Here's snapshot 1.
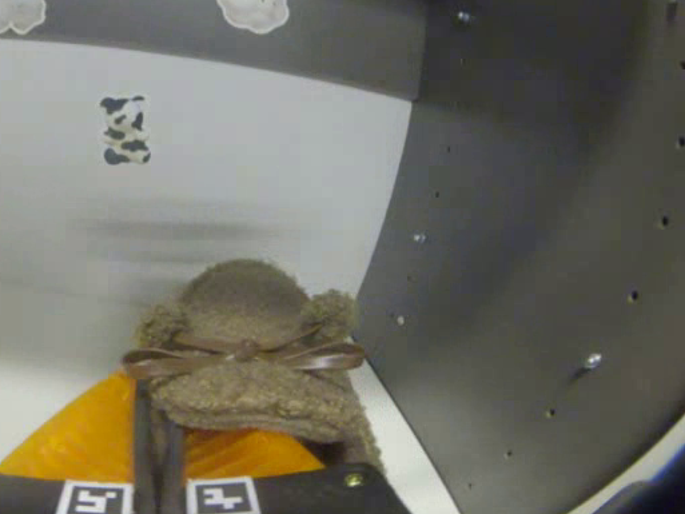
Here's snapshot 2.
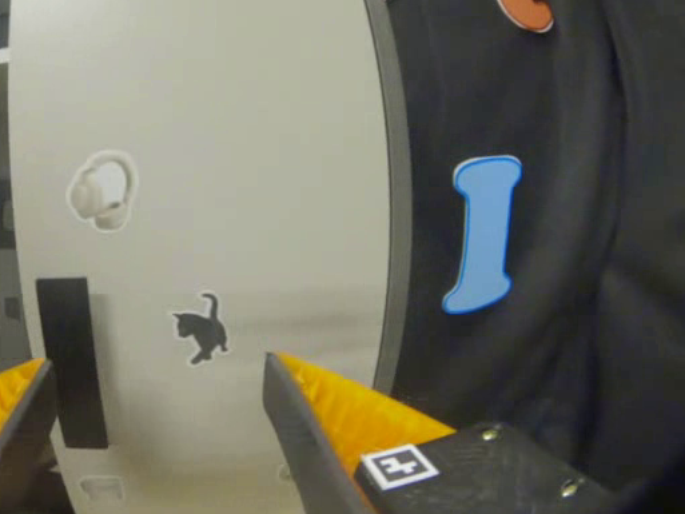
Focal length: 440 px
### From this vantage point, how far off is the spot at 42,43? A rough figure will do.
Roughly 18 centimeters.

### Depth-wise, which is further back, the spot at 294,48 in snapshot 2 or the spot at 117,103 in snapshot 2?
That's the spot at 294,48 in snapshot 2.

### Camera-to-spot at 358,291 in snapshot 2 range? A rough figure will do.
Its depth is about 31 centimeters.

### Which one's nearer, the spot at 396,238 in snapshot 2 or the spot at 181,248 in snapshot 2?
The spot at 181,248 in snapshot 2, it seems.

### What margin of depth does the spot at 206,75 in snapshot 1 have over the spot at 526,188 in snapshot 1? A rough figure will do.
I'd say 4 centimeters.

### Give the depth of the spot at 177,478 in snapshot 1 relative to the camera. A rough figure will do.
It's 8 centimeters away.

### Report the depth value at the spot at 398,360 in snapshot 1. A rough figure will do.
31 centimeters, roughly.

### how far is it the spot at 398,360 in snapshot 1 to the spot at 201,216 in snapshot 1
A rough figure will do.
Looks like 19 centimeters.

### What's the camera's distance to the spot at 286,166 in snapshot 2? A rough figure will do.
Roughly 27 centimeters from the viewpoint.

